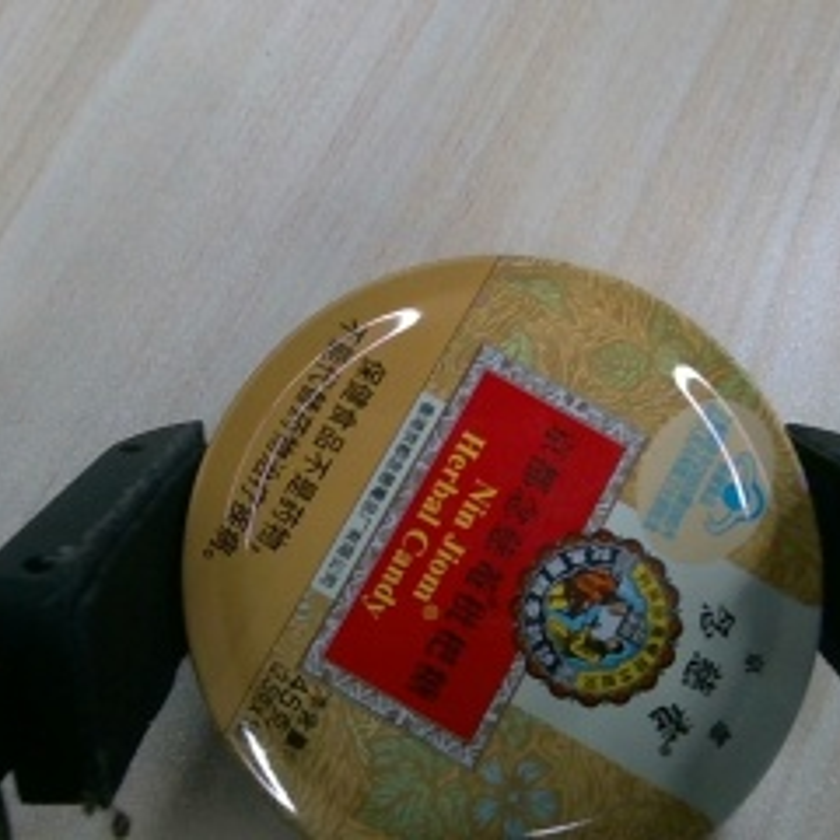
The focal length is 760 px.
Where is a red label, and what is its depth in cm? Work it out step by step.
Pixel: (523, 463)
Opposite edges: (397, 699), (556, 407)
Apparent size = √((556 - 397)² + (699 - 407)²) = 332 px
Real size ≈ 3.2 cm
Distance = focal length × real size / apparent size = 760 × 3.2 / 332 = 7.3 cm
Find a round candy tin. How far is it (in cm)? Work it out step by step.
Pixel: (502, 551)
Opposite edges: (187, 547), (817, 547)
Apparent size = 817 - 187 = 630 px
Real size ≈ 6.4 cm
Distance = focal length × real size / apparent size = 760 × 6.4 / 630 = 7.7 cm
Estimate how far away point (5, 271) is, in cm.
11.2
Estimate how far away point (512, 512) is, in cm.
7.5
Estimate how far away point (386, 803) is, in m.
0.071
